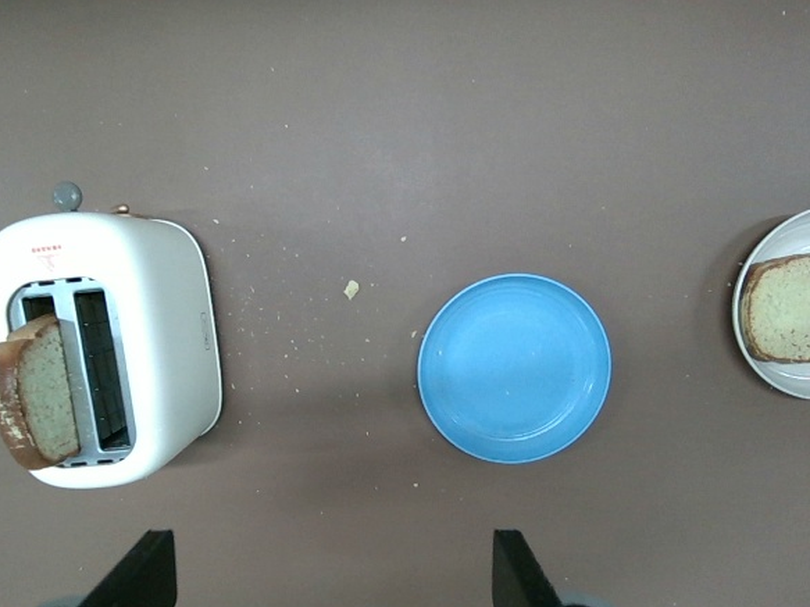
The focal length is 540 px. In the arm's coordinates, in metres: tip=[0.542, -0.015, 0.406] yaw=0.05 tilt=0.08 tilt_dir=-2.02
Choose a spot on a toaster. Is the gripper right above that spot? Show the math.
Toaster: at (122, 277)
Going straight down, the gripper lands at: (375, 334)
Offset right in the picture ≈ -0.188 m
Offset up in the picture ≈ 0.071 m
Picture right, in the arm's axes = (cos(yaw), sin(yaw)) = (cos(0.05), sin(0.05)) = (0.999, 0.050)
Picture up, in the arm's axes = (-sin(yaw), cos(yaw)) = (-0.050, 0.999)
Move = offset right × picture right + offset up × picture up = -0.188 × (0.999, 0.050) + 0.071 × (-0.050, 0.999) = (-0.191, 0.062) m
Goal = tip + move = (0.542, -0.015) + (-0.191, 0.062) = (0.351, 0.047) m
Length of the move = √((-0.191)² + 0.062²) = 0.201 m
Lined up (within 0.02 m)? 0.201 ≥ 0.02, so no
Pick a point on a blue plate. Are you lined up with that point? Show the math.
Blue plate: at (514, 360)
Going straight down, the gripper lands at: (375, 334)
Offset right in the picture ≈ 0.146 m
Offset up in the picture ≈ -0.028 m
Picture right, in the arm's axes = (cos(yaw), sin(yaw)) = (cos(0.05), sin(0.05)) = (0.999, 0.050)
Picture up, in the arm's axes = (-sin(yaw), cos(yaw)) = (-0.050, 0.999)
Move = offset right × picture right + offset up × picture up = 0.146 × (0.999, 0.050) + (-0.028) × (-0.050, 0.999) = (0.147, -0.021) m
Goal = tip + move = (0.542, -0.015) + (0.147, -0.021) = (0.689, -0.036) m
Length of the move = √(0.147² + (-0.021)²) = 0.148 m
Lined up (within 0.02 m)? 0.148 ≥ 0.02, so no
